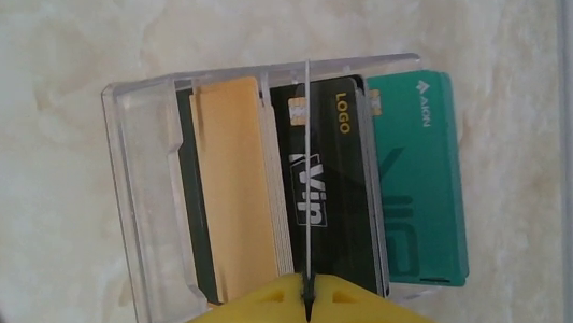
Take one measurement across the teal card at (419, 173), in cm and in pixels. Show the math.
Physical span ~ 8.8 cm
Opposite edges: (408, 72), (432, 284)
Span in pixels = sqrt((432 - 408)**2 + (284 - 72)**2) = 213 px
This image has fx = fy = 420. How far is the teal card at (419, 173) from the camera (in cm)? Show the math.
Depth = focal length * physical span / span in pixels = 420 * 8.8 / 213 = 17.4 cm
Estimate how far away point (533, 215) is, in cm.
32.3
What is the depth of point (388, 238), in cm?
17.8
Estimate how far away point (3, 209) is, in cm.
15.7
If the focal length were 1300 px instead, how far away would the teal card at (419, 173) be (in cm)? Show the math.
Depth = focal length * physical span / span in pixels = 1300 * 8.8 / 213 = 53.7 cm
